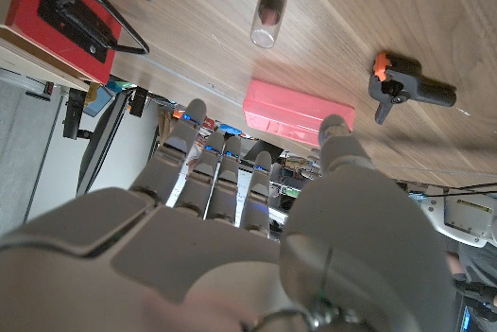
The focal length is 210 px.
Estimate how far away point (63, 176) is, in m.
1.893
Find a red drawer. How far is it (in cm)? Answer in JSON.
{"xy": [42, 31], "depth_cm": 21.9}
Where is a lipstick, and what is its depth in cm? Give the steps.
Position in the image: (266, 20)
Edge pixels: (253, 17), (280, 24)
Size in pixels = sqrt((280 - 253)**2 + (24 - 17)**2) = 28 px
Physical size ~ 1.9 cm
Depth = focal length * physical size / size in pixels = 210 * 1.9 / 28 = 14.2 cm
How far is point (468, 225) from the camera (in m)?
0.365
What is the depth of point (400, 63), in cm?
23.0
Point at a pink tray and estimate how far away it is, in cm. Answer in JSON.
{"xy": [290, 113], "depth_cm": 37.2}
